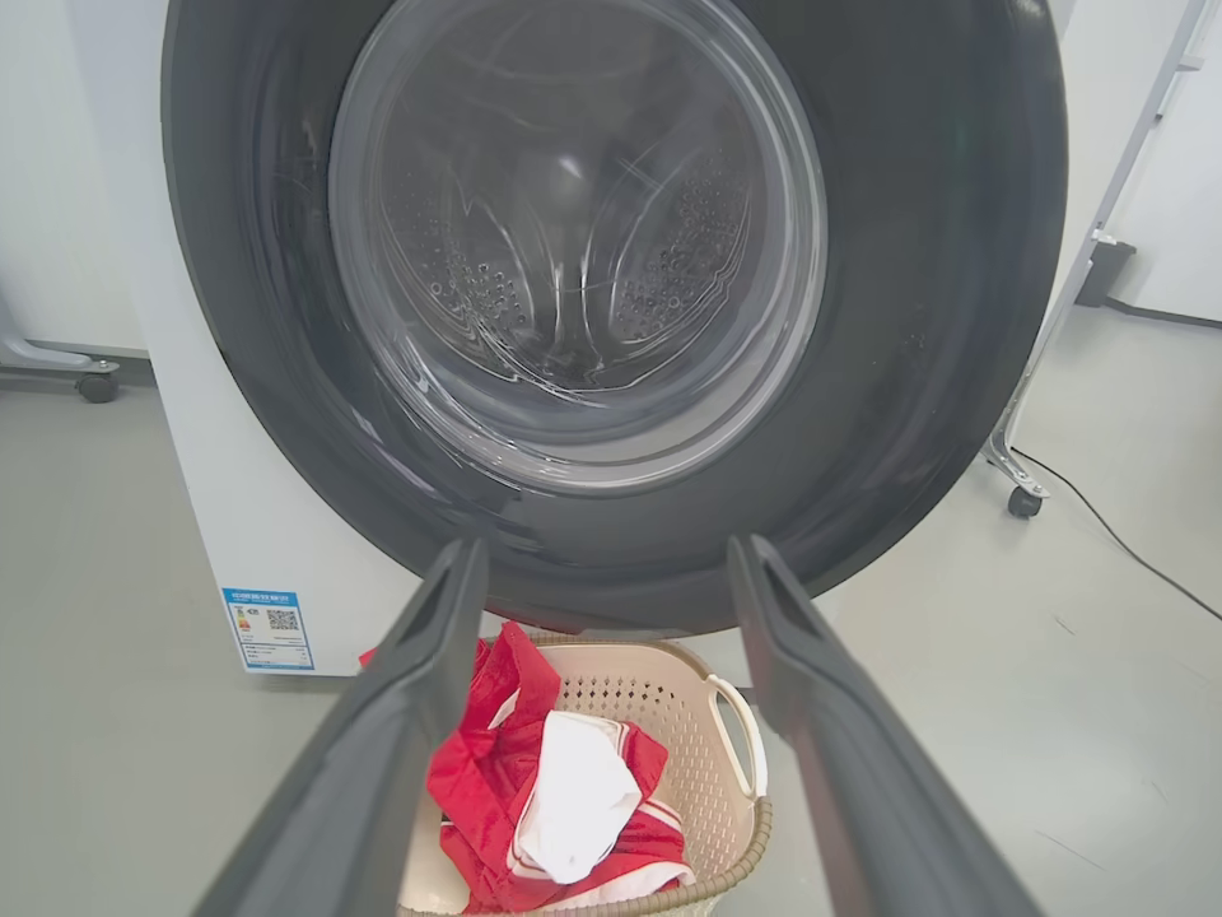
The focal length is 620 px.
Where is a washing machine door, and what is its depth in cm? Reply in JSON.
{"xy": [928, 320], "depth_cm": 29.5}
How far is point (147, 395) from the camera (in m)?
0.969
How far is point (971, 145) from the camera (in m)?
0.255
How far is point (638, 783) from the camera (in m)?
0.464
